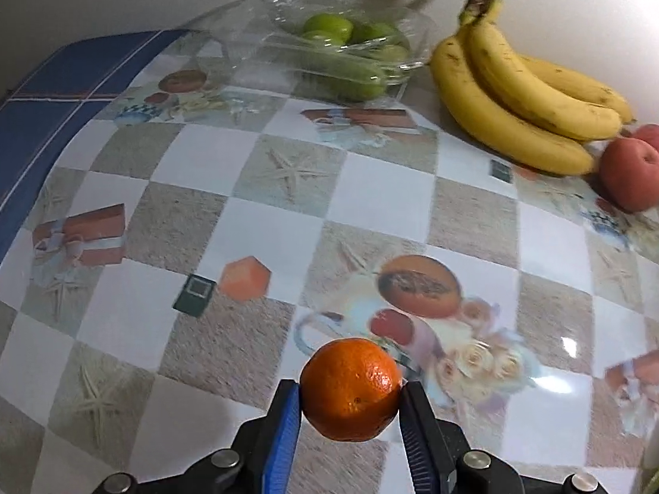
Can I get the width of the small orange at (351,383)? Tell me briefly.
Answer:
Best guess: 1.3 inches.
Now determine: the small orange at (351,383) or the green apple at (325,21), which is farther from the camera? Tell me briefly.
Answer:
The green apple.
